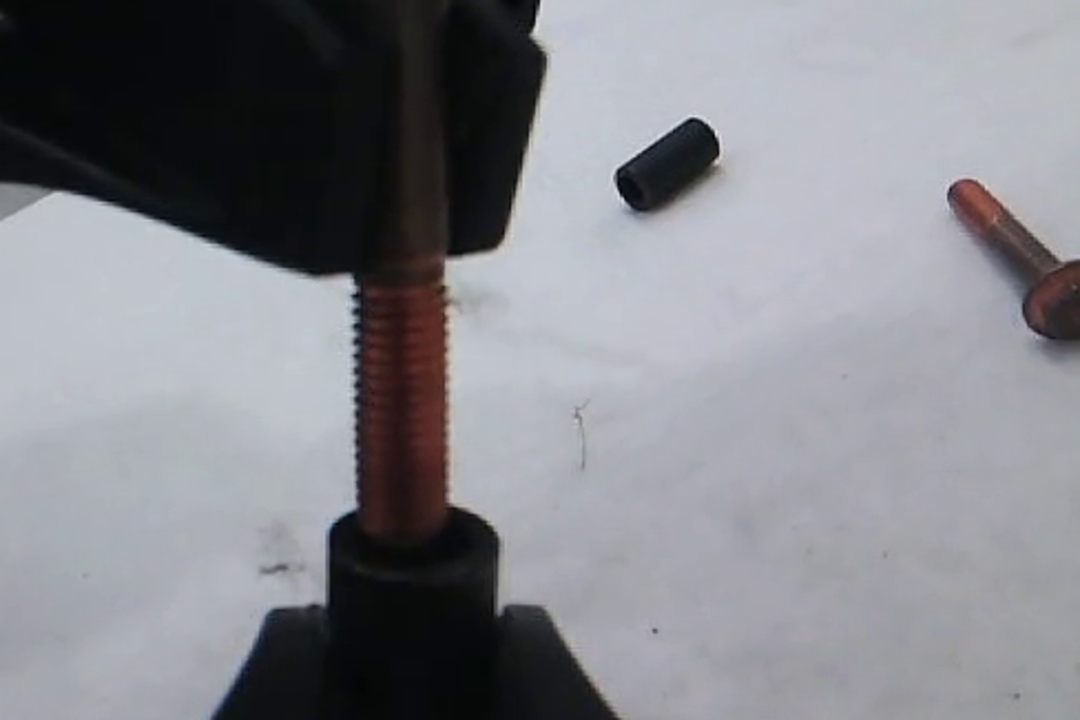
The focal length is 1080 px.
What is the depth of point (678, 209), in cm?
37.9
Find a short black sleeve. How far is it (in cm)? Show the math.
Location: (669, 162)
Opposite edges: (625, 199), (714, 134)
Size in pixels = sqrt((714 - 625)**2 + (199 - 134)**2) = 110 px
Actual size ~ 3.7 cm
Depth = focal length * actual size / size in pixels = 1080 * 3.7 / 110 = 36.3 cm
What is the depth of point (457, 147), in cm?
9.7
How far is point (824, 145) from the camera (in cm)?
37.8
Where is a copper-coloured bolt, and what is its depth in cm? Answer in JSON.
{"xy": [1016, 260], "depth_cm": 29.2}
